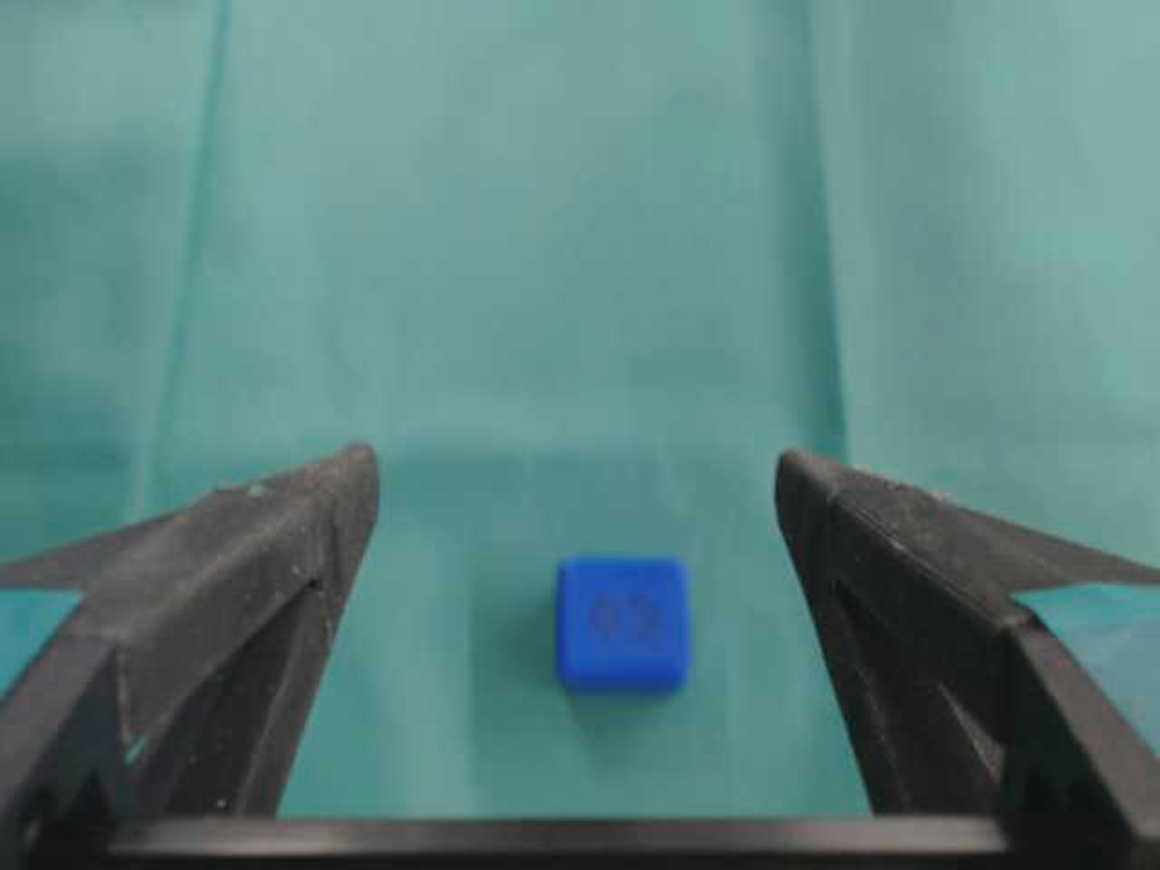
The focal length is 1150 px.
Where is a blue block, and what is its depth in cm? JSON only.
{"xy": [624, 624], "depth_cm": 33.6}
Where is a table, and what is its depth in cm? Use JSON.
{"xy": [544, 220], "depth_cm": 42.6}
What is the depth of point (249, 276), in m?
0.421
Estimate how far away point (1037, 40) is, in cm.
44.8
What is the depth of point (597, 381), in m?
0.405
